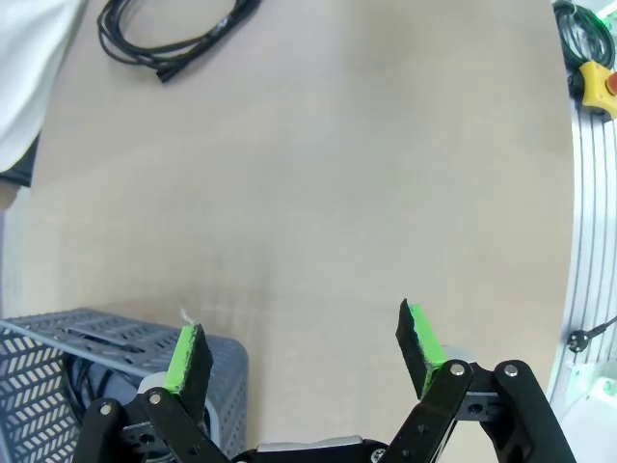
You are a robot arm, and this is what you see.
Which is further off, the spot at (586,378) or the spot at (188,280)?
The spot at (586,378).
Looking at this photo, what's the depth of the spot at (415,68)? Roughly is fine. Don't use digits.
Two hundred ninety-seven millimetres.
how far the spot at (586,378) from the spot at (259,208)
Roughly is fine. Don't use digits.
Five hundred sixty-eight millimetres.
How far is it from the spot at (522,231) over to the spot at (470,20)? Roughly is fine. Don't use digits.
Two hundred twenty-six millimetres.
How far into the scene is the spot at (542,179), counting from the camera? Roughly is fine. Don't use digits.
Two hundred ninety millimetres.
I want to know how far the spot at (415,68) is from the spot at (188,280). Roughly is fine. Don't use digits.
Two hundred ninety-one millimetres.
